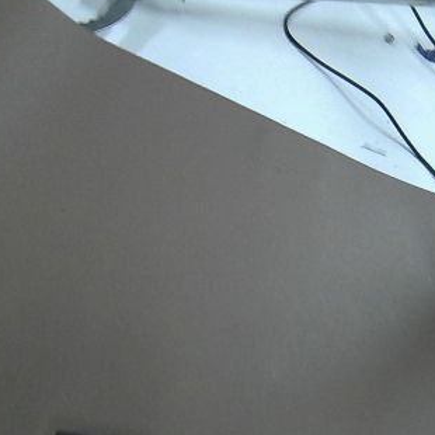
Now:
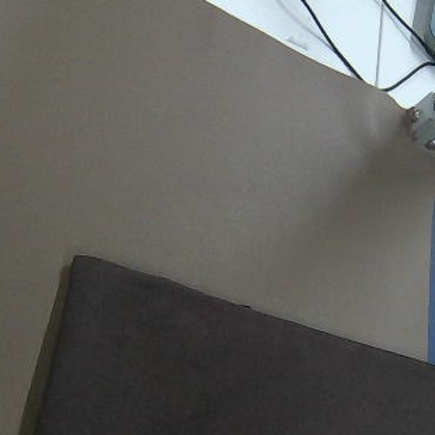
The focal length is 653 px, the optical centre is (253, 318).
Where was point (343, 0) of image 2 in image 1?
[429, 102]
